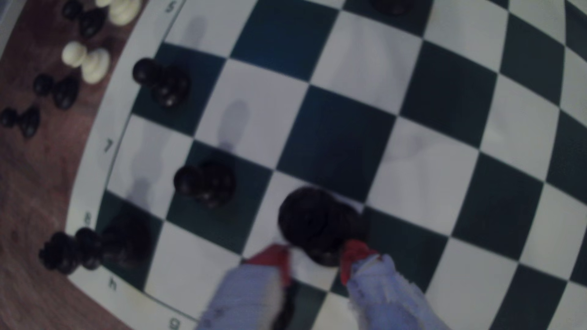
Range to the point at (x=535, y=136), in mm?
Somewhere near 135 millimetres.
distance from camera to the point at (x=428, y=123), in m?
Depth: 0.140 metres.
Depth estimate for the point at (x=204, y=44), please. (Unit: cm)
Around 15.1 centimetres.
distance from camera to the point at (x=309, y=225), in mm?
About 125 millimetres.
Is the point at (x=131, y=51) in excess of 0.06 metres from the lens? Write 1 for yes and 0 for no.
1
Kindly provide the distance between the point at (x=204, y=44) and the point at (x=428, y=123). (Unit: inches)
It comes to 3.9 inches.
